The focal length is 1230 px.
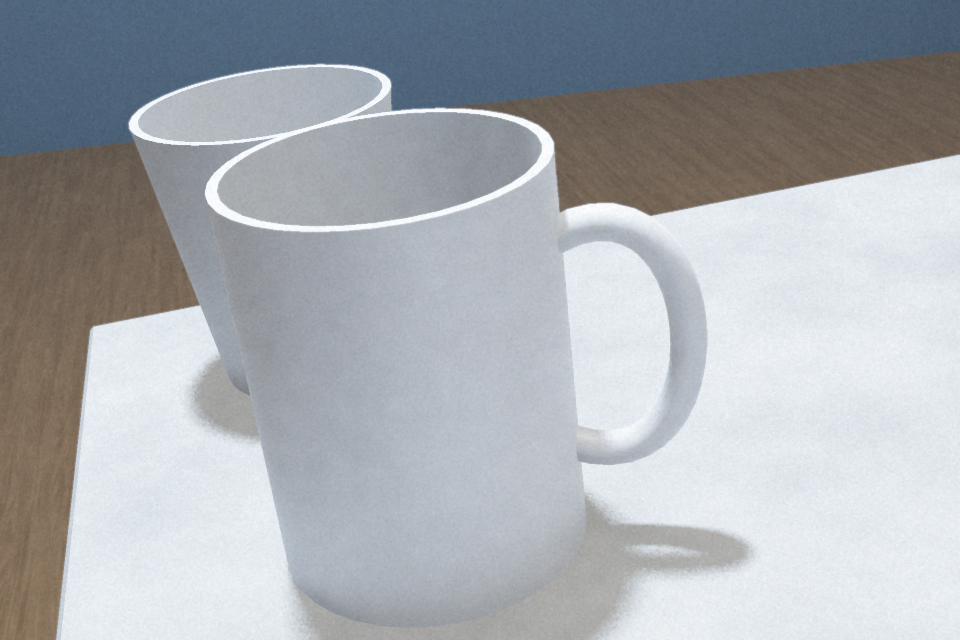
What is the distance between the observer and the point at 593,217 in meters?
0.31

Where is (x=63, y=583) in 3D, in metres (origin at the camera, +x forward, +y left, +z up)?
(0.365, 0.124, -0.078)

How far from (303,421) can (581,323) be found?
0.19 meters

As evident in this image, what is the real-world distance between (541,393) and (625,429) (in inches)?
1.55

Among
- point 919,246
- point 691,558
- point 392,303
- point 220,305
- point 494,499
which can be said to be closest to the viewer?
point 392,303

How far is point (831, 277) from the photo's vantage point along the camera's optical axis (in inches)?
19.18

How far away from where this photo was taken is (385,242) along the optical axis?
0.28 metres

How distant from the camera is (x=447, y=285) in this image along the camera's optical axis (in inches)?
11.26

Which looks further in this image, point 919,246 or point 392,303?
point 919,246

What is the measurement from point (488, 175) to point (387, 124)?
1.30 inches

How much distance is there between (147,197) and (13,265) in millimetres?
423

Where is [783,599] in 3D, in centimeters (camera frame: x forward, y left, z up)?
(32.1, -7.9, -7.3)

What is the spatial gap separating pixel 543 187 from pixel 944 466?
0.521 feet

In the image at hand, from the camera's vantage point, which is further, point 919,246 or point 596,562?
point 919,246

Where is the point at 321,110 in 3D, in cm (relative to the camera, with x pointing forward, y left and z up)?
(47.0, 6.1, 8.0)

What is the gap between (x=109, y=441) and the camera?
1.426 feet

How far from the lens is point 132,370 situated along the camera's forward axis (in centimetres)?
48.2

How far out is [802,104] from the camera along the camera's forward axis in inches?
123.83

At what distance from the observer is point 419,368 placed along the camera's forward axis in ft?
0.96

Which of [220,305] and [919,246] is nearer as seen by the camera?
[220,305]

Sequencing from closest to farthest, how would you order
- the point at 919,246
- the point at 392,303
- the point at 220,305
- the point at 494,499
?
the point at 392,303 → the point at 494,499 → the point at 220,305 → the point at 919,246

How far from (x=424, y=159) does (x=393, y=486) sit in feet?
0.34

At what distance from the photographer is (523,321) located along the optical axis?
0.994ft
